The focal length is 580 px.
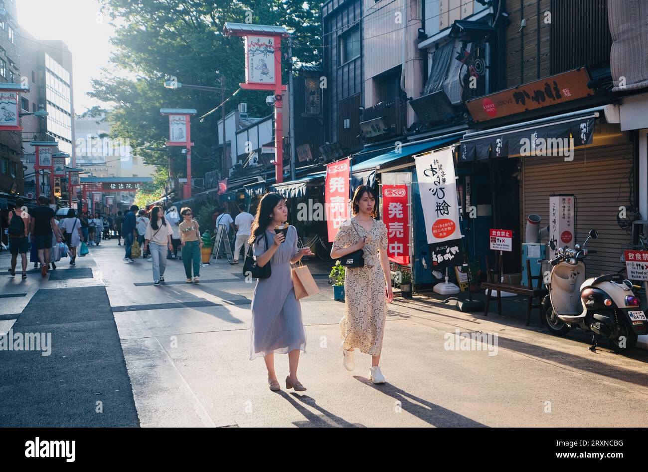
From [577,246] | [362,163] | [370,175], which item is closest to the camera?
[577,246]

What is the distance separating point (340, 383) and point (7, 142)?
42507mm

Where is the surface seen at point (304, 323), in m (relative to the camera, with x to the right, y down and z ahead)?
(-0.31, 1.39, 9.31)

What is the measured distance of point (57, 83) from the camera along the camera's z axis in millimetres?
71750

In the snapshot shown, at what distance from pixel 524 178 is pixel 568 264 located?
16.6 feet

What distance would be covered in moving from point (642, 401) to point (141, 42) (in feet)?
125

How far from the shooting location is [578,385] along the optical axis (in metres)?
5.70

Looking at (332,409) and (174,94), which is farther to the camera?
(174,94)

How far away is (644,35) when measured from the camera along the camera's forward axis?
28.4 ft

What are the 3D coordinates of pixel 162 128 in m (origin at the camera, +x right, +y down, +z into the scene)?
(-11.02, -7.32, 39.69)

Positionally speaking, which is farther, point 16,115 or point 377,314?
point 16,115

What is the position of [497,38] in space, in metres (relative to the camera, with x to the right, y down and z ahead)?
(3.84, -4.37, 12.87)

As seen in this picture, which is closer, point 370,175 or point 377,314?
point 377,314

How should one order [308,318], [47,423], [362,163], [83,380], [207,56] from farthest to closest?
[207,56], [362,163], [308,318], [83,380], [47,423]

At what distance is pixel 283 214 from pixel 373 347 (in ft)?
5.36

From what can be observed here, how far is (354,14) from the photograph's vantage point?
20922 millimetres

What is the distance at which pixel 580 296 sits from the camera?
754 centimetres

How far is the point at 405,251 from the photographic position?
1166cm

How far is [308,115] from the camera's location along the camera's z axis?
2381cm

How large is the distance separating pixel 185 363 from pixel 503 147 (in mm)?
6755

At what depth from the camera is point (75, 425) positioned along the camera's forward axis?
15.4ft

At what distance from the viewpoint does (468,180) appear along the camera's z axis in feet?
42.9

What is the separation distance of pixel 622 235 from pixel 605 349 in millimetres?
3502
